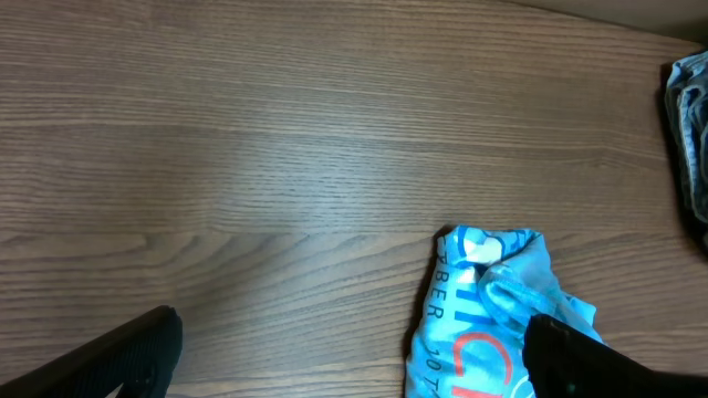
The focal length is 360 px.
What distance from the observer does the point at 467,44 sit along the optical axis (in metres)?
0.377

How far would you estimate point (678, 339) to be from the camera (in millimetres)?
460

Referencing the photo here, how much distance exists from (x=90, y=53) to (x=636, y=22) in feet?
1.925

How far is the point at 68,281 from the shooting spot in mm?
270

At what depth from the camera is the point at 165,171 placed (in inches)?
11.46

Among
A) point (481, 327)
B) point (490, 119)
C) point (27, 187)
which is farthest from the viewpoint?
point (490, 119)

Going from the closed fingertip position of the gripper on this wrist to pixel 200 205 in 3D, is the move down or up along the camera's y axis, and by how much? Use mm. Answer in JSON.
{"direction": "up", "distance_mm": 29}

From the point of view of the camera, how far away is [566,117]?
414mm

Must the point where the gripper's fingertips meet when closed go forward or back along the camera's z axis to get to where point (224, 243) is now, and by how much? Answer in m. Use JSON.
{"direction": "forward", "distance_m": 0.208}

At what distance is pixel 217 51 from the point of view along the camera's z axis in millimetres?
305

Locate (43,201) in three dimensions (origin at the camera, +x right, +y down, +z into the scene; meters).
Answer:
(-0.234, 0.001, 0.267)

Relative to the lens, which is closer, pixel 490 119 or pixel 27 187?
pixel 27 187

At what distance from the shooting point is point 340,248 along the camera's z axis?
33.3cm

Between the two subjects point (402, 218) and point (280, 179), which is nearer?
point (280, 179)

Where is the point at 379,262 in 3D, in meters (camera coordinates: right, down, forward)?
(0.023, 0.060, 0.344)

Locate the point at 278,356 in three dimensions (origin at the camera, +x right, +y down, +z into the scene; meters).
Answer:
(-0.068, 0.137, 0.314)

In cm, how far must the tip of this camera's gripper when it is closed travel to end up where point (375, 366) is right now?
27.5

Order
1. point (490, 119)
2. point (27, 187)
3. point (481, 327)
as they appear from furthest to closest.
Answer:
point (490, 119) → point (481, 327) → point (27, 187)

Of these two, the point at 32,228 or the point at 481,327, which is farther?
the point at 481,327

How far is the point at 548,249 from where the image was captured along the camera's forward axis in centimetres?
40.2

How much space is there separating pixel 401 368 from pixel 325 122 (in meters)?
0.247

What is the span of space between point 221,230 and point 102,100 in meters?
0.137

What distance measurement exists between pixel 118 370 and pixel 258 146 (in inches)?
10.14

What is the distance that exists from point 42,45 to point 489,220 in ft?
1.370

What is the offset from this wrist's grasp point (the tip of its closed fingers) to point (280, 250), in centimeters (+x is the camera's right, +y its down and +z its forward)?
(-6.5, 1.1, 22.1)

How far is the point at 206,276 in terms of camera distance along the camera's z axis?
298 mm

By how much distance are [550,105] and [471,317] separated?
25.7cm
